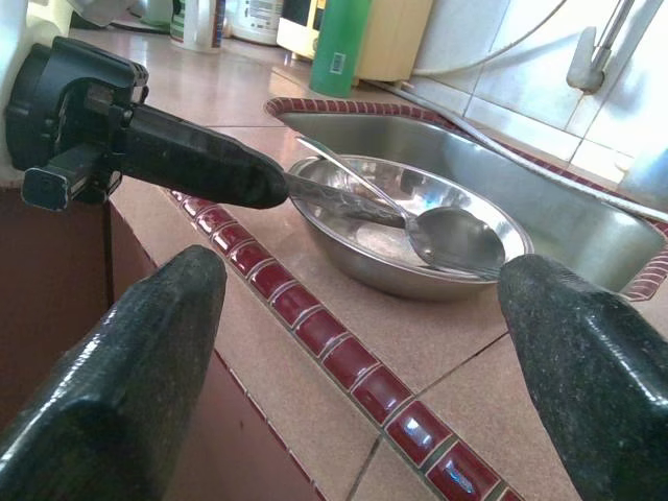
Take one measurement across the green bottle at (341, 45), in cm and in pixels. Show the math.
Actual size ≈ 5.6 cm
Opposite edges: (318, 40), (359, 50)
Size in pixels = √((359 - 318)² + (50 - 40)²) = 42 px
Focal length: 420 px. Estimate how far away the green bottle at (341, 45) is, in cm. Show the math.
Distance from the camera = focal length × actual size / size in pixels = 420 × 5.6 / 42 = 56.0 cm
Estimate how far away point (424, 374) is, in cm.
17.6
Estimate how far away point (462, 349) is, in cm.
19.6
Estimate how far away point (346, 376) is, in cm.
17.0
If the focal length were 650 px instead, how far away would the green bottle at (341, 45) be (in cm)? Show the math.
Distance from the camera = focal length × actual size / size in pixels = 650 × 5.6 / 42 = 86.7 cm
